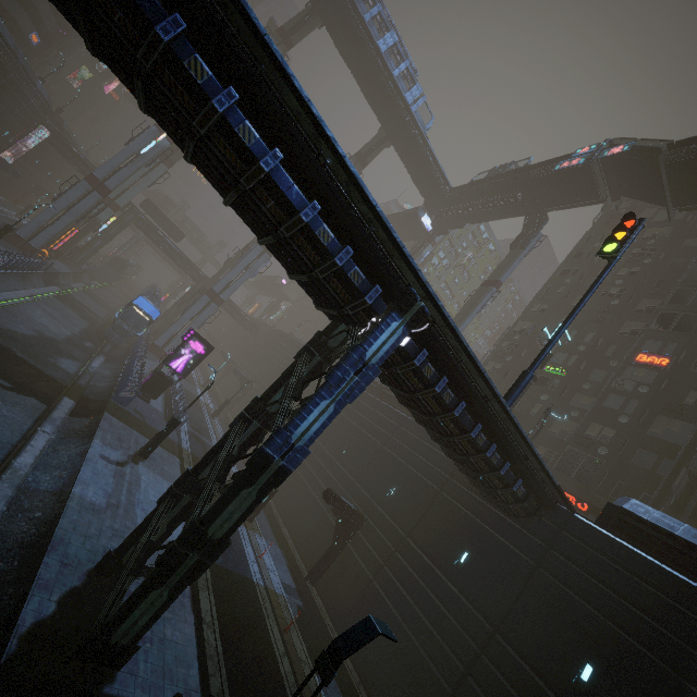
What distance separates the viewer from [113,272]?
58188mm

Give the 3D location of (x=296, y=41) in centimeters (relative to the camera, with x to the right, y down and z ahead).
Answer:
(-610, -3615, 4109)

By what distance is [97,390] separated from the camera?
2270 centimetres

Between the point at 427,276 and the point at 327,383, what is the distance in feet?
208

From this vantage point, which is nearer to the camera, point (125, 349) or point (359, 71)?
point (125, 349)

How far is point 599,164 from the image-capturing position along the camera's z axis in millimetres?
32688

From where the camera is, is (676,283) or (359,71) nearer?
(676,283)

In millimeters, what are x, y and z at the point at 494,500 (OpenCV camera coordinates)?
(6597, 6842, 15695)

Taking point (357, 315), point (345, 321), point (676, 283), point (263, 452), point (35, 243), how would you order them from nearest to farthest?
point (263, 452) → point (357, 315) → point (345, 321) → point (676, 283) → point (35, 243)

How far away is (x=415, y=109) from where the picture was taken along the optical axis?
43219 mm

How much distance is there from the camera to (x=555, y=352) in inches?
1332

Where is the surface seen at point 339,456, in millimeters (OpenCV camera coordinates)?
(-735, 8599, 27656)

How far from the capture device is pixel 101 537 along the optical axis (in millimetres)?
11391

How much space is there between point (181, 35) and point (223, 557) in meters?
18.3

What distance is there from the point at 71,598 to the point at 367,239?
11905 mm

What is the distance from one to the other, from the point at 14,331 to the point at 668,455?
43.7 m

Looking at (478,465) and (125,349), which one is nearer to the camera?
(478,465)

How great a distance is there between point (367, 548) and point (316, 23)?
181 feet

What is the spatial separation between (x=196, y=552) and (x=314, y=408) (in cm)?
457

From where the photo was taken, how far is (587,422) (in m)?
27.5

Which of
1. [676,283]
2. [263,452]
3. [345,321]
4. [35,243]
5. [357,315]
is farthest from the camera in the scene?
[35,243]

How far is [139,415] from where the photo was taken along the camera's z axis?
2238 centimetres

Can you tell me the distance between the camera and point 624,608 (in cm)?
1249
